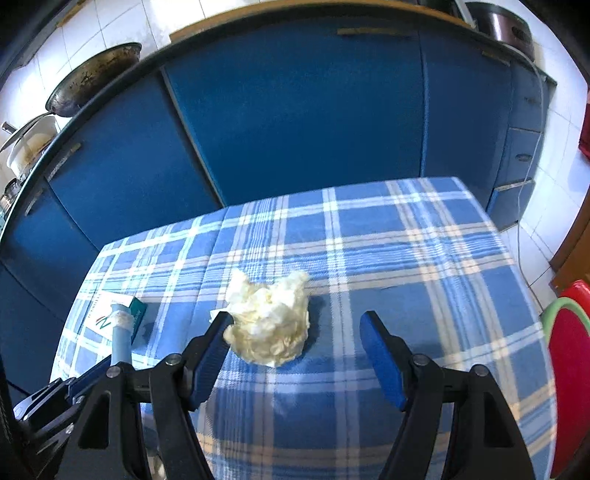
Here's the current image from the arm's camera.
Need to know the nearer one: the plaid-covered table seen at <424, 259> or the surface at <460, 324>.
The surface at <460, 324>
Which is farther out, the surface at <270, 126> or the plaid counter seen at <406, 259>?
The surface at <270, 126>
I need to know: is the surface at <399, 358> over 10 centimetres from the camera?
No
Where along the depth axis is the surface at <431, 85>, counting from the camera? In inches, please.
11.8 inches
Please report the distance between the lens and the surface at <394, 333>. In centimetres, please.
12.4 centimetres
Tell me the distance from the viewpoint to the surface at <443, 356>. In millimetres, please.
104 millimetres
